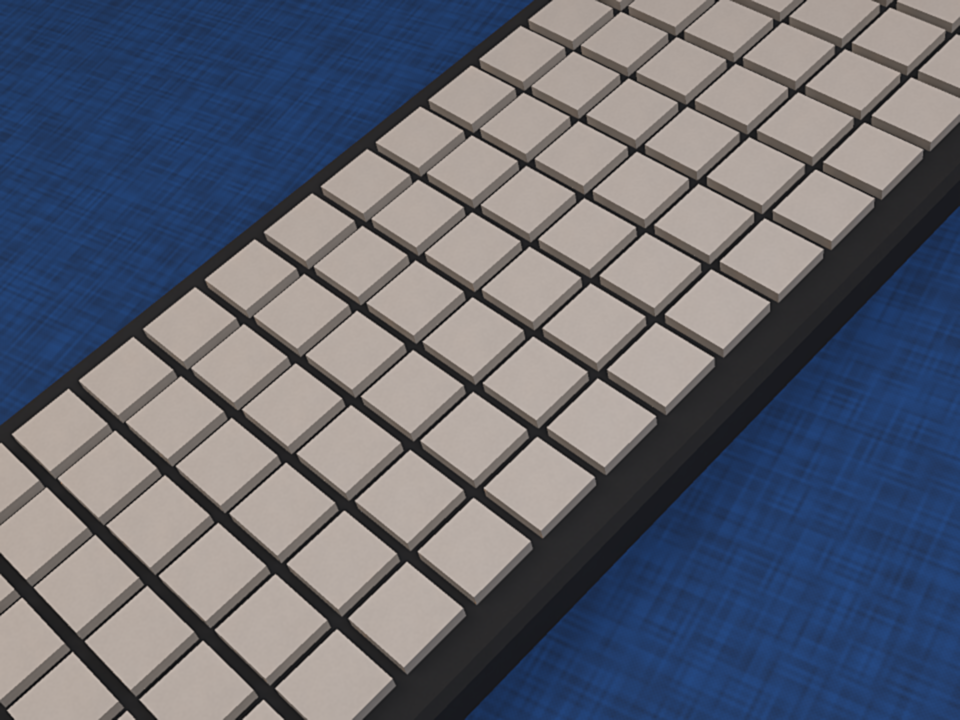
A string stretched from point 581,124 to point 447,281 would measure 0.057m.
When point 630,334 and point 141,267 are compared by camera distance, the farther is point 141,267.
Measured point to point, point 141,267 and point 273,513 are 0.105m apart.
Relative to the camera, point 581,124 sits at a depth of 0.343m.
The camera is separated from point 381,291 by 0.320m.
Taking depth into account, point 381,291 and point 357,444 are 0.043m apart.
